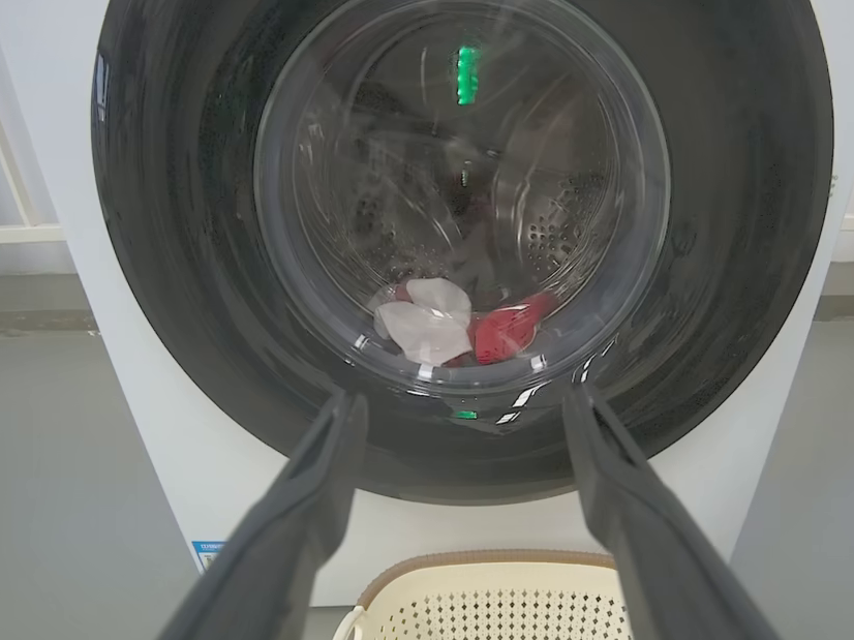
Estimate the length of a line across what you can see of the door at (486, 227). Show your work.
Actual size ≈ 45.6 cm
Endpoints: (107, 227), (819, 227)
Size in the image = 819 − 107 = 712 px
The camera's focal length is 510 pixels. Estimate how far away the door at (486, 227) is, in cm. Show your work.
Depth = focal length × actual size ÷ size in the image = 510 × 45.6 ÷ 712 = 32.7 cm
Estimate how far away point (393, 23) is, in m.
0.321
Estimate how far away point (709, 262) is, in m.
0.341
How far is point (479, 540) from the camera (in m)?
0.497
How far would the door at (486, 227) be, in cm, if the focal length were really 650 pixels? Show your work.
Depth = focal length × actual size ÷ size in the image = 650 × 45.6 ÷ 712 = 41.6 cm
